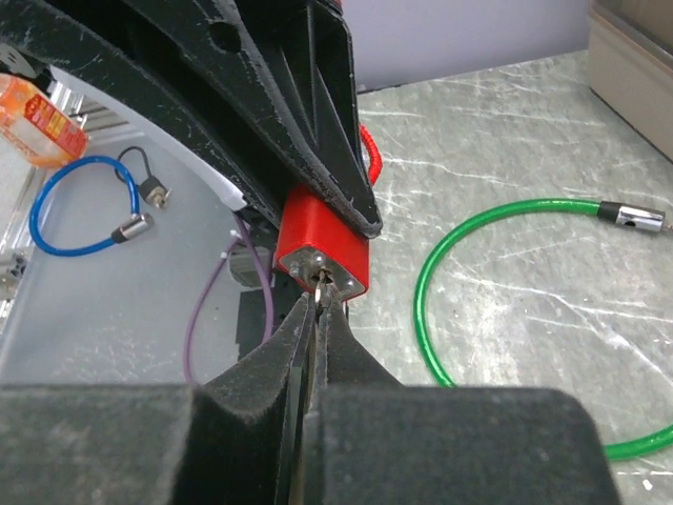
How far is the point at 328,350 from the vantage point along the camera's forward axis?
0.317 ft

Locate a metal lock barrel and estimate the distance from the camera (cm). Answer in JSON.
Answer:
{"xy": [632, 218], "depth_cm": 45.9}

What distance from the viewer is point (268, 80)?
5.01 inches

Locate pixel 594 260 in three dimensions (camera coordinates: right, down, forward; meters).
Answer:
(0.266, 0.008, 0.467)

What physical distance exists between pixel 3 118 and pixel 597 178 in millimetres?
810

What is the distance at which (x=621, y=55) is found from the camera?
0.472 meters

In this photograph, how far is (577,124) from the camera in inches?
21.59

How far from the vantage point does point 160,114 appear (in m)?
0.141

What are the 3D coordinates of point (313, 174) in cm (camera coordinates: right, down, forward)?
(-0.7, -2.5, 14.4)

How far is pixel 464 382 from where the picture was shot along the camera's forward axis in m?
0.447

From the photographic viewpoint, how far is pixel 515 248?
496mm

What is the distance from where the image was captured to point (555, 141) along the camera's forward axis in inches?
21.45

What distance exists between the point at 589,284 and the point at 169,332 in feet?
1.569

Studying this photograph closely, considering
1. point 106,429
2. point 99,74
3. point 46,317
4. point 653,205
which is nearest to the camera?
point 106,429

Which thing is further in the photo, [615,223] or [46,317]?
[46,317]

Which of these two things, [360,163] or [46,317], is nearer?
[360,163]

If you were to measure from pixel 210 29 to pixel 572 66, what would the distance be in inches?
24.11

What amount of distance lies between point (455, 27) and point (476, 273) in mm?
347
